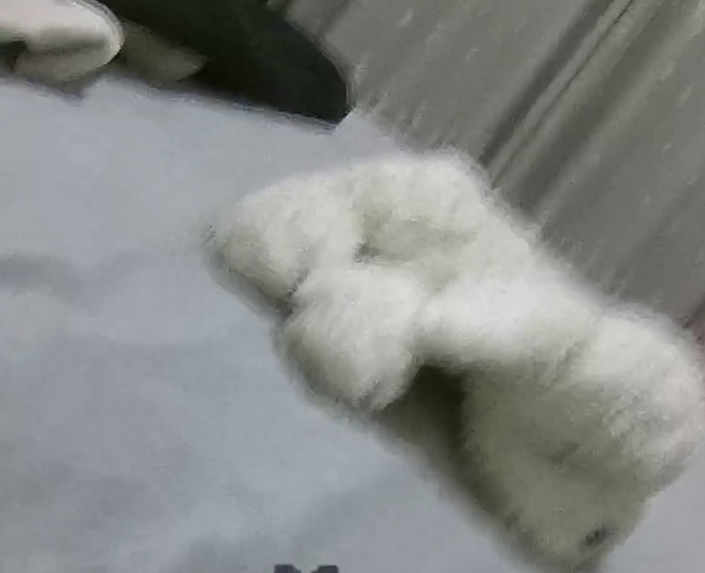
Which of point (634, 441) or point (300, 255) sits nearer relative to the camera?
point (634, 441)

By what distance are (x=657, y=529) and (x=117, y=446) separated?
1.271 feet

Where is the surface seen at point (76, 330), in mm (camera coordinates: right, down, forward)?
(-94, 13, 224)

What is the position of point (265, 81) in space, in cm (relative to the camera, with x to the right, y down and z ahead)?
(-8.7, -21.5, 69.6)

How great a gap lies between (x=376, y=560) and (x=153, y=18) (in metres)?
0.482

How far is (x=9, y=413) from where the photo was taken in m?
0.173

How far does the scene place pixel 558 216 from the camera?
2.039 metres

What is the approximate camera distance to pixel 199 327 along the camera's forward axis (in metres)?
0.277

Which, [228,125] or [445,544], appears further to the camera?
[228,125]

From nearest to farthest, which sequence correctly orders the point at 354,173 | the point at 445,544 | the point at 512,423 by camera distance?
the point at 445,544 → the point at 512,423 → the point at 354,173

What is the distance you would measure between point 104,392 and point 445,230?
22.3 centimetres

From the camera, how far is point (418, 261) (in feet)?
1.205

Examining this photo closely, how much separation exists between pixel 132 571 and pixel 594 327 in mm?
221

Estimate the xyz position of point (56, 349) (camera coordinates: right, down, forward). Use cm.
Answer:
(-9.5, 1.8, 20.8)

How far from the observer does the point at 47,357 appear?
0.664ft

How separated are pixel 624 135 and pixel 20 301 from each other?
6.629ft

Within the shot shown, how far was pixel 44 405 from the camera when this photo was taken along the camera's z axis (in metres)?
0.185

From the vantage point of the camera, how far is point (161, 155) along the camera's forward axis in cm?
43.1

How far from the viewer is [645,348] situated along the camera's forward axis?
299mm

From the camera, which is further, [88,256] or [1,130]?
[1,130]

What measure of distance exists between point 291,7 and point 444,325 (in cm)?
202.8

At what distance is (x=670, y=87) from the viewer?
6.185ft

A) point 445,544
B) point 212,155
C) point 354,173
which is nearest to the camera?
point 445,544
